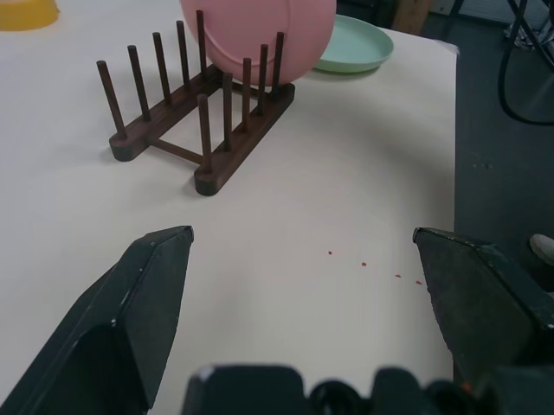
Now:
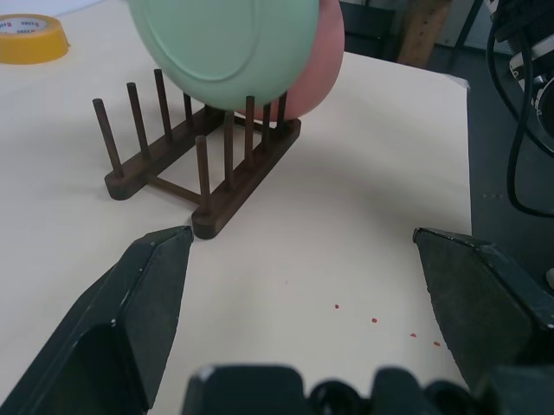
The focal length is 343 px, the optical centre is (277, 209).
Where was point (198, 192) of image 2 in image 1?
[200, 151]
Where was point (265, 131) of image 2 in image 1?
[261, 96]
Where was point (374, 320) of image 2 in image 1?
[364, 264]
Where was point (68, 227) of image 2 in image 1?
[78, 186]
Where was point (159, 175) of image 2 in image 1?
[161, 138]
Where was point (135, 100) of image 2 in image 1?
[136, 63]
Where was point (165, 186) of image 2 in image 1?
[168, 147]
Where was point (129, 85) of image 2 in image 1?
[130, 47]
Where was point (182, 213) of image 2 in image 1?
[184, 174]
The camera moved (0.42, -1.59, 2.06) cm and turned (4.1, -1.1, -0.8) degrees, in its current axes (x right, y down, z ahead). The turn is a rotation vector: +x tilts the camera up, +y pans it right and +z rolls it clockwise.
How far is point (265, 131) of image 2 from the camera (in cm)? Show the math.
Same point in image 1: (261, 96)
Lens distortion: small
With the camera's turn undone = (261, 96) rotated by (-4.1, 1.1, 0.8) degrees = (269, 123)
Disparity in y = 123 - 131 = -8 px, too small to triangulate
Estimated depth ~ 34.5 cm
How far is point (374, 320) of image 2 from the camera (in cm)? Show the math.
Same point in image 1: (364, 264)
Lens distortion: small
With the camera's turn undone = (364, 264) rotated by (-4.1, 1.1, 0.8) degrees = (371, 291)
Disparity in y = 291 - 320 = -29 px
Pixels from centre = 291 - 209 = 82 px
Depth = (focal length * move down - pixels from centre * move ahead) / disparity = (343 * (-1.59) - 82 * 2.06) / (-29) = (-545.37 - 168.92) / (-29) = -714.29 / (-29) = 24.6 cm
